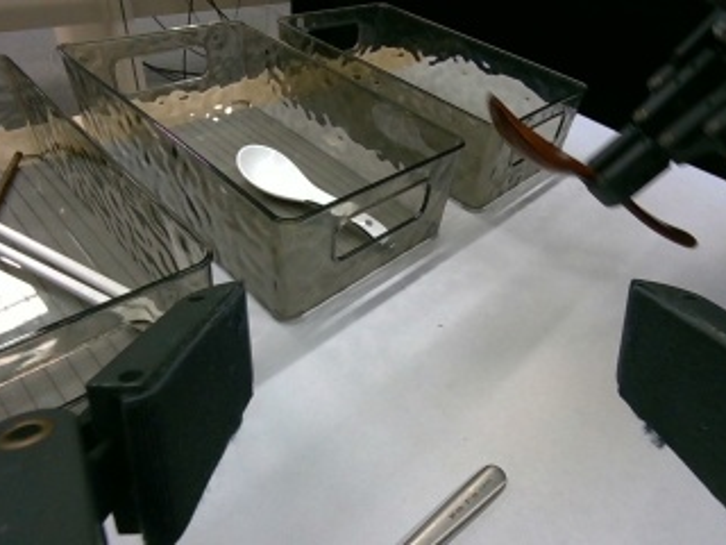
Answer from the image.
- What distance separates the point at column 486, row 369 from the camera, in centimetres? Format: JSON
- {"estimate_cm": 28.5}
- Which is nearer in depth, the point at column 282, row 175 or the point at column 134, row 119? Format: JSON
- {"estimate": "point at column 134, row 119"}
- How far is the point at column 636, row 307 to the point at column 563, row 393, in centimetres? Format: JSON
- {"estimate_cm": 20.8}
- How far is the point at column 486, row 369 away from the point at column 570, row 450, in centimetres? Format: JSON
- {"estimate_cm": 6.2}
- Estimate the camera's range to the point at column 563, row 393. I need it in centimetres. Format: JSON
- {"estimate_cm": 27.7}
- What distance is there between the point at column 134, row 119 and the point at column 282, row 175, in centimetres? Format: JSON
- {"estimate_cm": 10.3}
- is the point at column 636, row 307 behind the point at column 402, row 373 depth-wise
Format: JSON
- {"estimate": false}
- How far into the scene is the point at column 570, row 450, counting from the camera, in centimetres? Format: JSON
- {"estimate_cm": 25.1}
